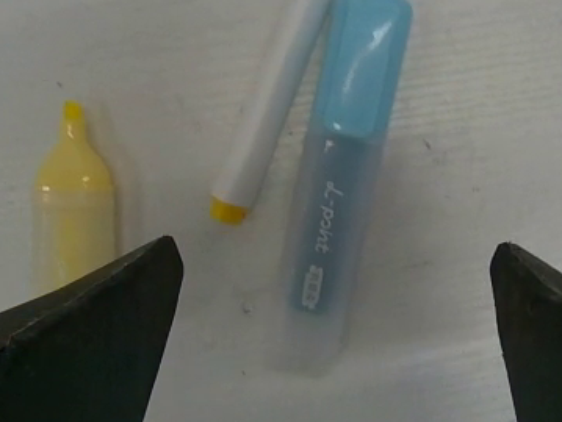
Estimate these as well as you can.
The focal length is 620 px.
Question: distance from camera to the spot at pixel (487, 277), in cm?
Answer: about 19.2 cm

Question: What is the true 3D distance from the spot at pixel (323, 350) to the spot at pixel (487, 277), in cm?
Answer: about 5.8 cm

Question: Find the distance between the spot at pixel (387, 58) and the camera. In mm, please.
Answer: about 175 mm

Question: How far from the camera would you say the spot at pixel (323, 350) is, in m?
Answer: about 0.193 m

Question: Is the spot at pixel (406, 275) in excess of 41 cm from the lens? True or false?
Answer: false

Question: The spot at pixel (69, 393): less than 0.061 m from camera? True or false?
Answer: false

